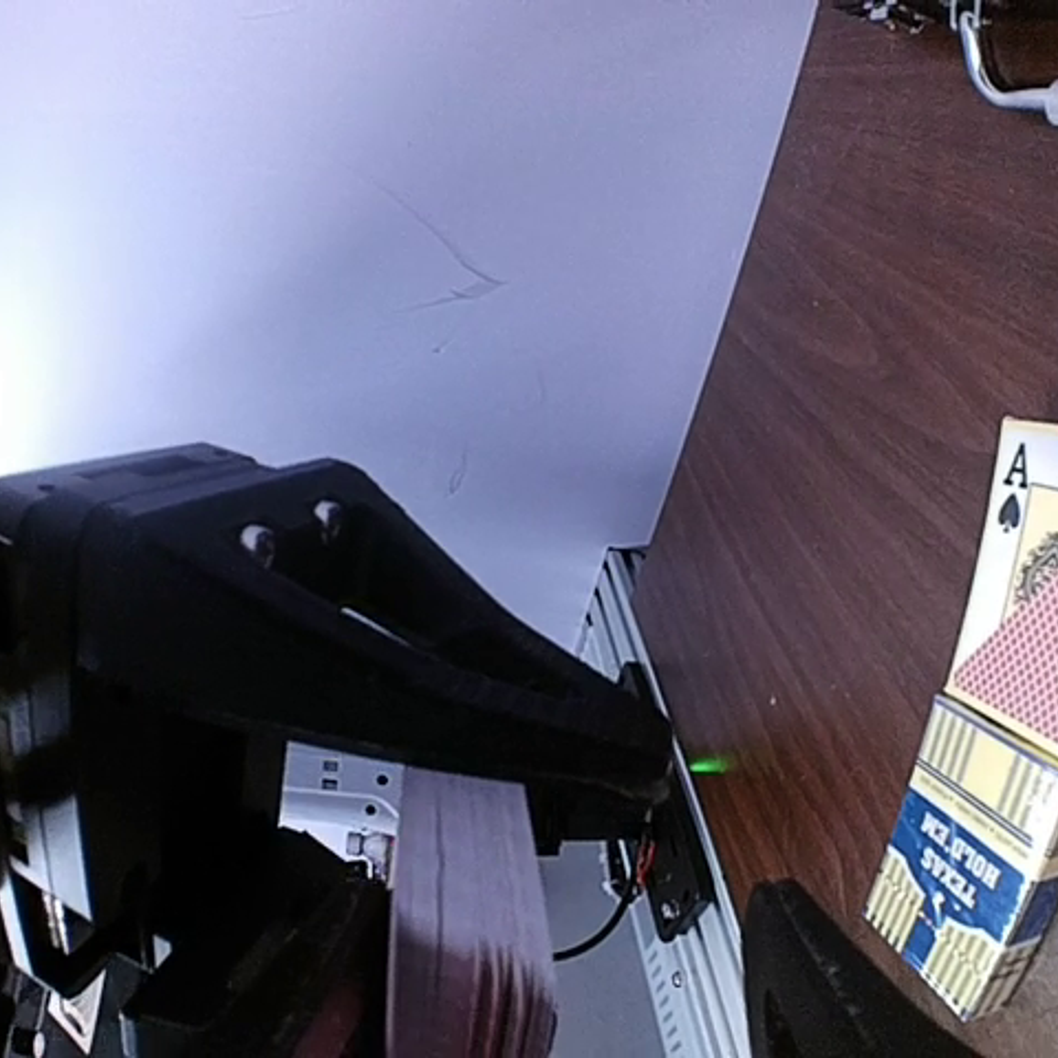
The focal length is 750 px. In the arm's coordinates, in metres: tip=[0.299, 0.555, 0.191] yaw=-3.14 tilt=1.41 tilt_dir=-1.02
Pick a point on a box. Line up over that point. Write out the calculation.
Box: at (997, 821)
Going straight down, the gripper lands at: (572, 924)
Gap right in the image: about -0.059 m (as if seen from straight overhead; perspective puts the point's pixel right of the landing spot)
Gap up in the image: about 0.022 m
Image right, in the arm's axes = (cos(yaw), sin(yaw)) = (cos(-3.14), sin(-3.14)) = (-1.000, -0.002)
Image up, in the arm's axes = (-sin(yaw), cos(yaw)) = (0.002, -1.000)
Move = gap right * image right + gap up * image up = -0.059 * (-1.000, -0.002) + 0.022 * (0.002, -1.000) = (0.059, -0.022) m
New position = tip + move = (0.299, 0.555) + (0.059, -0.022) = (0.358, 0.533) m
Length of the move = sqrt(0.059^2 + (-0.022)^2) = 0.063 m
Lined up already (within 0.02 m)? 0.063 >= 0.02, so no
